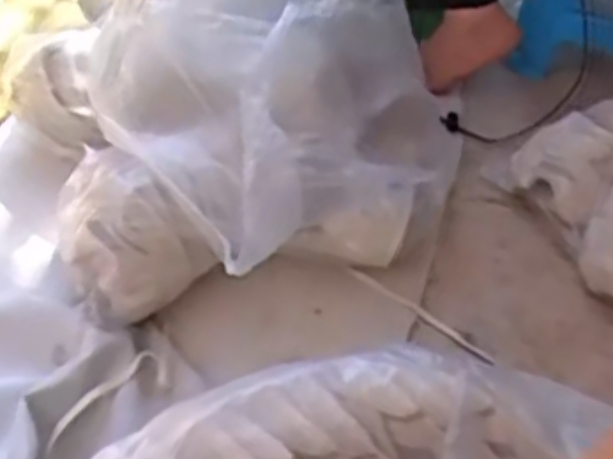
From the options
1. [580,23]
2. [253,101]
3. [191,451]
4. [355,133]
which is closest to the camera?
[191,451]

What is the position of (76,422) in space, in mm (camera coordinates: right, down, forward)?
(-204, 172, 889)

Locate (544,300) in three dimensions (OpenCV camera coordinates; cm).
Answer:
(27.1, 8.1, 111.0)

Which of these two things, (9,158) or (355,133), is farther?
(9,158)

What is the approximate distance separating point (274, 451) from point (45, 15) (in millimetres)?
986

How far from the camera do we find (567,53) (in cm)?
141.2

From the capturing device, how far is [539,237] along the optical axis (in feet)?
3.91

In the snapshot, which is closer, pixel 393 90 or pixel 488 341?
pixel 488 341

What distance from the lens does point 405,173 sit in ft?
3.62

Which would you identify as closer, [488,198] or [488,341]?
[488,341]

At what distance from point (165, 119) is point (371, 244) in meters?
0.26

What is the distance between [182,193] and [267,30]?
0.20 meters

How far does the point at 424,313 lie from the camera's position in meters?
1.08

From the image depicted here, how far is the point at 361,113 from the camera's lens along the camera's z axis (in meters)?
1.10

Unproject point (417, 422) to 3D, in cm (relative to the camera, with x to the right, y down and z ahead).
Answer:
(8.6, 14.9, 76.1)

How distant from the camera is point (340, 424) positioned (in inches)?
29.64

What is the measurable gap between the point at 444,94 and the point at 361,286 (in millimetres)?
441

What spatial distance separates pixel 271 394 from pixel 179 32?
41.7 centimetres

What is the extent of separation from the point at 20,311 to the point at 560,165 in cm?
63.6

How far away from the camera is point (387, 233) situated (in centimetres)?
107.7

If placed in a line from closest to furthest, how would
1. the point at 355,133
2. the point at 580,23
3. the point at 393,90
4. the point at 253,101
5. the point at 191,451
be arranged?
the point at 191,451 < the point at 253,101 < the point at 355,133 < the point at 393,90 < the point at 580,23

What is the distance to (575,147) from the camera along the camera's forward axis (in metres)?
1.17

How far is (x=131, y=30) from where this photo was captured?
3.344 feet
